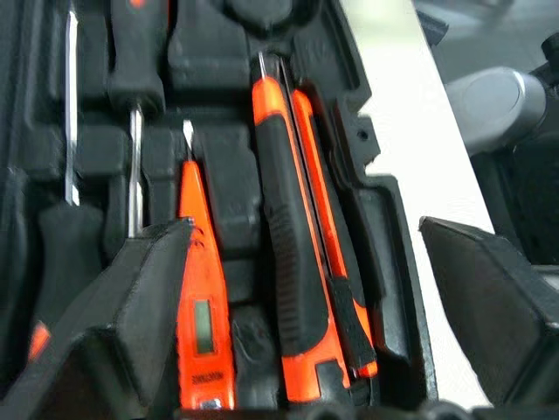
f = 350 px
the slim orange tester screwdriver seen at (199, 298) vs the spot at pixel (354, 253), which is further away
Answer:
spot at pixel (354, 253)
What is the depth value of the orange-and-black utility knife seen at (293, 263)? [cm] Number only.
Answer:
11.9
So how far away from us is the spot at pixel (305, 221) in this picture? [cm] Number only.
Answer:
12.4
Tell which is farther away: the spot at pixel (209, 67) or the spot at pixel (340, 329).
Answer:
spot at pixel (209, 67)
How far is the spot at pixel (40, 279) from me, looking through this camera? [cm] Number only.
Answer:
11.0
Where along the depth axis is the spot at pixel (290, 396), counting from the camera? [cm] Number only.
Answer:
10.7
Work out how far the spot at pixel (204, 376) is from the camera's viewpoint. [cm] Number only.
Answer:
10.6
